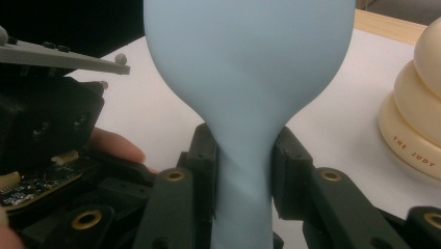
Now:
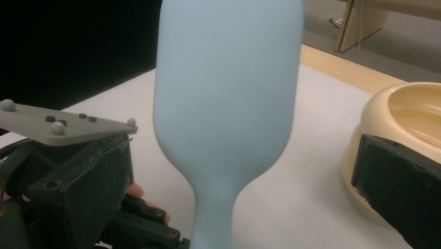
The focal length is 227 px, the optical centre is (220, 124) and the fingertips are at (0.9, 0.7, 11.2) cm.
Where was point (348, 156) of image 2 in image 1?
[391, 105]
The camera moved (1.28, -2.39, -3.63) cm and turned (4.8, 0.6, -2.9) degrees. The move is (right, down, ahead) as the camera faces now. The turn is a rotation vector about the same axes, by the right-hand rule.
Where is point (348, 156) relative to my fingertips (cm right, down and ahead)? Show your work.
In image 1: (391, 105)
Lens distortion: small
With the camera's turn undone = (391, 105) rotated by (-4.8, -0.6, 2.9) degrees = (387, 133)
Disparity in x = 387 − 348 = 39 px
Pixels from centre = 387 − 220 = 167 px
Depth = (focal length × move right − pixels from centre × move ahead) / disparity = (227 × 1.28 − 167 × (-3.63)) / 39 = (290.56 − (-606.21)) / 39 = 896.77 / 39 = 23.0 cm
Right of the camera ≈ 13.2 cm
Down from the camera ≈ 3.2 cm
Offset = (right, down, depth) − fingertips = (13.2, 3.2, 23.0) − (0.9, 0.7, 11.2) = (12.3, 2.5, 11.8) cm
Between the fingers? no
